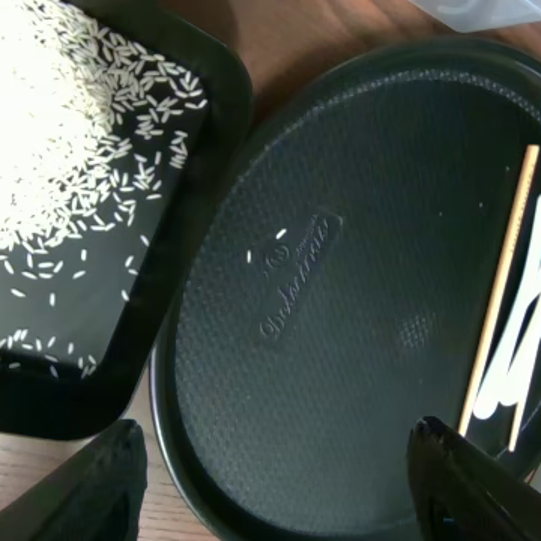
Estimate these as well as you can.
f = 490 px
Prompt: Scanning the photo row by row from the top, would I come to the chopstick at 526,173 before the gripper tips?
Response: yes

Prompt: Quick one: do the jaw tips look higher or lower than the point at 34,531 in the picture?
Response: higher

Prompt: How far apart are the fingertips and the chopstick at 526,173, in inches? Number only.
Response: 12.0

